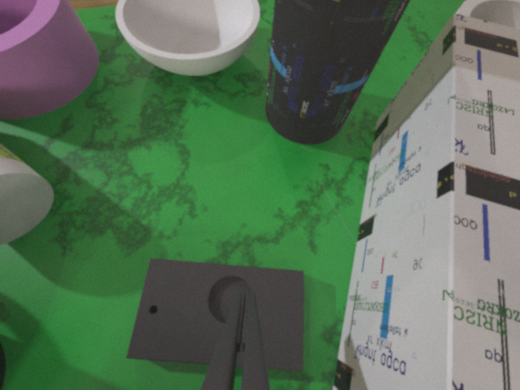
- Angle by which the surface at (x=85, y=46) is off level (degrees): 90
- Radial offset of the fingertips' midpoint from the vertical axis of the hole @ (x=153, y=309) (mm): 49
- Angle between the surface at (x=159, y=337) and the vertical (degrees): 90
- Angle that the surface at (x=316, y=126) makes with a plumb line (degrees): 0
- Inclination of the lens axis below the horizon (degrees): 68
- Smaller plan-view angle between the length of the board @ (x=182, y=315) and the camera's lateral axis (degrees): 5
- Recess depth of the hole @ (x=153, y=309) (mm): 5
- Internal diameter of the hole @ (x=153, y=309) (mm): 4
